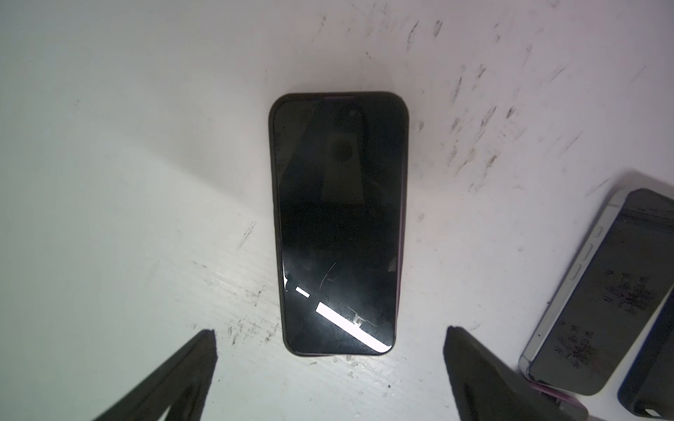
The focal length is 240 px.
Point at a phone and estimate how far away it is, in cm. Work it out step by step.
Pixel: (338, 136)
Edge pixels: (338, 93), (342, 353)
Size in the image = √((342 − 338)² + (353 − 93)²) = 260 px
True size ≈ 15.0 cm
Distance = focal length × true size / size in the image = 240 × 15.0 / 260 = 13.8 cm
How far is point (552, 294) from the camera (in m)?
0.173
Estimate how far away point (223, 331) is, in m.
0.160
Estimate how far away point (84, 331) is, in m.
0.152
